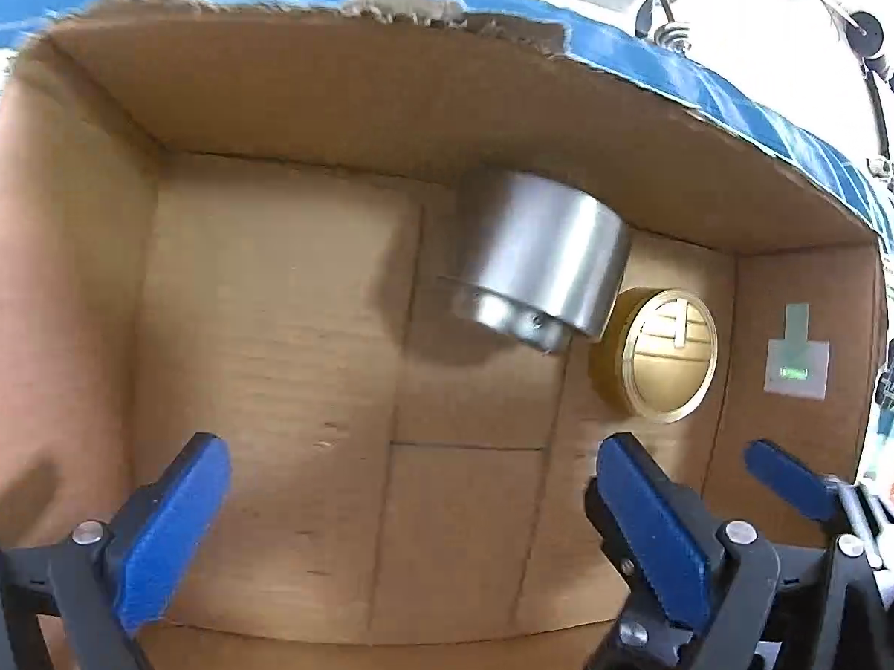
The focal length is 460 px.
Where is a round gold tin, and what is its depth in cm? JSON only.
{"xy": [658, 351], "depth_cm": 19.1}
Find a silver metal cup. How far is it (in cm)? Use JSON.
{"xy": [539, 262], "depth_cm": 15.4}
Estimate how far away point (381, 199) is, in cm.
19.7
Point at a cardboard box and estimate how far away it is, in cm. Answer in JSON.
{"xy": [274, 356], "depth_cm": 19.2}
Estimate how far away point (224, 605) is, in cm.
18.6
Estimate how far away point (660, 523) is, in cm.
7.5
